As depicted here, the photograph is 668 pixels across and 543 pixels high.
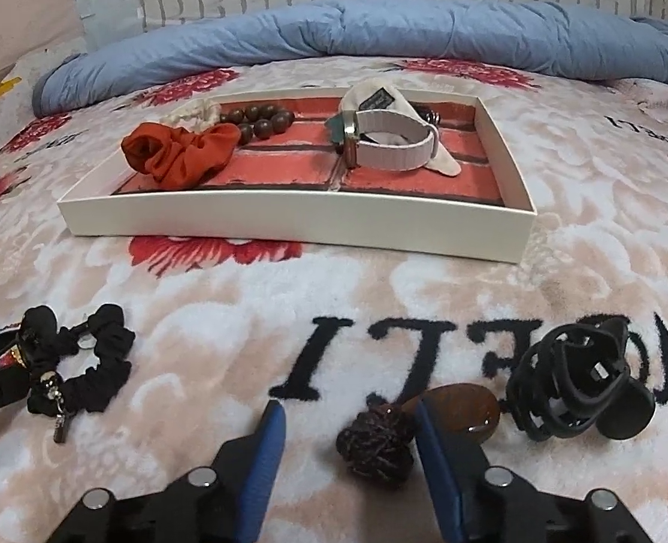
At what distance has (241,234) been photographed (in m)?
0.214

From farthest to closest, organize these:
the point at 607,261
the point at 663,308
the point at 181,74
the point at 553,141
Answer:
the point at 181,74 → the point at 553,141 → the point at 607,261 → the point at 663,308

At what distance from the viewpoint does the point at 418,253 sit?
0.648 feet

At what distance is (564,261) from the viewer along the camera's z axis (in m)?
0.179

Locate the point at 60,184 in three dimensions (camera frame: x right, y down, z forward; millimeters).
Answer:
(-329, -114, 347)

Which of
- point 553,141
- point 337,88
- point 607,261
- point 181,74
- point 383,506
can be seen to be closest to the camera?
point 383,506

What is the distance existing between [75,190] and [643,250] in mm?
424

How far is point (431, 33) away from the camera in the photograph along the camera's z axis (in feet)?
2.167

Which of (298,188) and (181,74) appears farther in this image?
(181,74)

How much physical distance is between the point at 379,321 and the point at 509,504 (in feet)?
0.365

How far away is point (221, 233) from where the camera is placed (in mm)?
217

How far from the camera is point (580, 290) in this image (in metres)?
0.160

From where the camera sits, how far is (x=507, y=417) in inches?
4.73

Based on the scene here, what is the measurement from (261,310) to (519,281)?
0.131 m

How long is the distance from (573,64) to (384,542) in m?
0.922

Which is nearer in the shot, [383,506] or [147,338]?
[383,506]

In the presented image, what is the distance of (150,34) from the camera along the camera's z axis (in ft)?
2.686

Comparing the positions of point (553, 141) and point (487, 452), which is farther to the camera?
point (553, 141)

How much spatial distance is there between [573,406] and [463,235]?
0.370ft

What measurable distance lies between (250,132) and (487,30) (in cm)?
64.4

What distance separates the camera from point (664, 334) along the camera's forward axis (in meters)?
0.130

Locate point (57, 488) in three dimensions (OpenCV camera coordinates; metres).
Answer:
(-0.116, 0.084, 0.100)

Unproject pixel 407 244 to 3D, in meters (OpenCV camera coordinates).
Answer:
(0.039, -0.015, 0.195)
